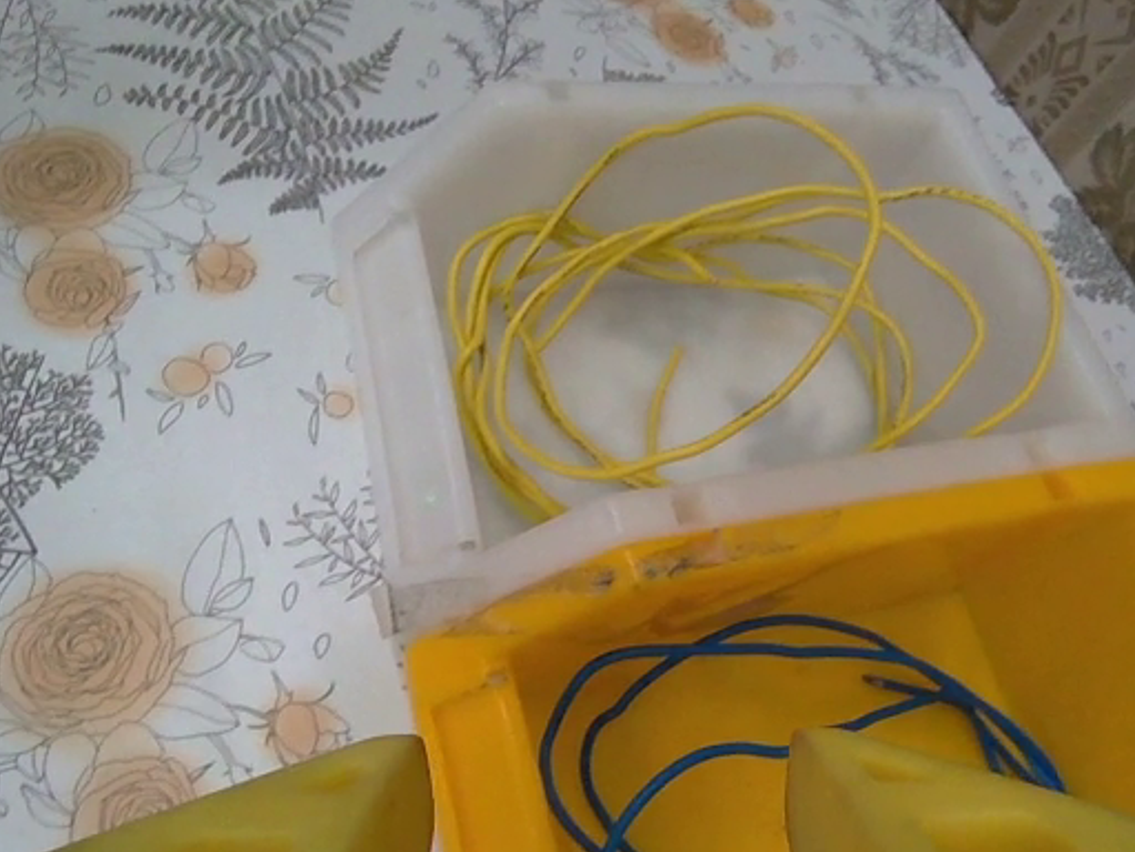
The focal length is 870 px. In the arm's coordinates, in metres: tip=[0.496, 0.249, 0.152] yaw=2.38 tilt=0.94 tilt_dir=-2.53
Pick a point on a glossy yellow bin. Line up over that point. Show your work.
Glossy yellow bin: at (1065, 589)
Spot straight below the gripper: (488, 829)
Gap right in the image ≈ 0.147 m
Gap up in the image ≈ 0.056 m
Image right, in the arm's axes = (cos(yaw), sin(yaw)) = (cos(2.38), sin(2.38)) = (-0.724, 0.690)
Image up, in the arm's axes = (-sin(yaw), cos(yaw)) = (-0.690, -0.724)
Move = gap right × image right + gap up × image up = 0.147 × (-0.724, 0.690) + 0.056 × (-0.690, -0.724) = (-0.145, 0.061) m
Goal = tip + move = (0.496, 0.249) + (-0.145, 0.061) = (0.351, 0.310) m
Length of the move = √((-0.145)² + 0.061²) = 0.157 m
Lined up to begin with (within 0.02 m)? 0.157 ≥ 0.02, so no
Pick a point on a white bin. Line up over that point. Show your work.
White bin: at (517, 145)
Spot straight below the gripper: (488, 829)
Gap right in the image ≈ -0.003 m
Gap up in the image ≈ 0.158 m
Image right, in the arm's axes = (cos(yaw), sin(yaw)) = (cos(2.38), sin(2.38)) = (-0.724, 0.690)
Image up, in the arm's axes = (-sin(yaw), cos(yaw)) = (-0.690, -0.724)
Move = gap right × image right + gap up × image up = -0.003 × (-0.724, 0.690) + 0.158 × (-0.690, -0.724) = (-0.107, -0.116) m
Goal = tip + move = (0.496, 0.249) + (-0.107, -0.116) = (0.389, 0.133) m
Length of the move = √((-0.107)² + (-0.116)²) = 0.158 m
Lined up to begin with (within 0.02 m)? 0.158 ≥ 0.02, so no
